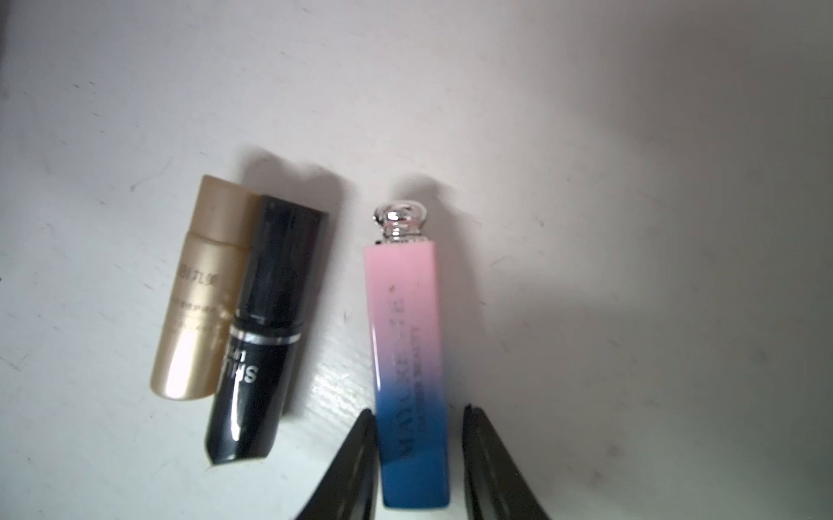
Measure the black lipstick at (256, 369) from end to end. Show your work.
True span ≈ 7.3 cm
Edge pixels: (235, 460), (295, 204)
Apparent span = √((295 − 235)² + (460 − 204)²) = 263 px
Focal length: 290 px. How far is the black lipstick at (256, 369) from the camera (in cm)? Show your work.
Distance = focal length × true span / apparent span = 290 × 7.3 / 263 = 8.0 cm
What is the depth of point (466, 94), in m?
0.09
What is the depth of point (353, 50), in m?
0.09
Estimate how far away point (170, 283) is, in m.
0.10
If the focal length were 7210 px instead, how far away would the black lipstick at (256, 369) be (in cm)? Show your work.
Distance = focal length × true span / apparent span = 7210 × 7.3 / 263 = 200.1 cm
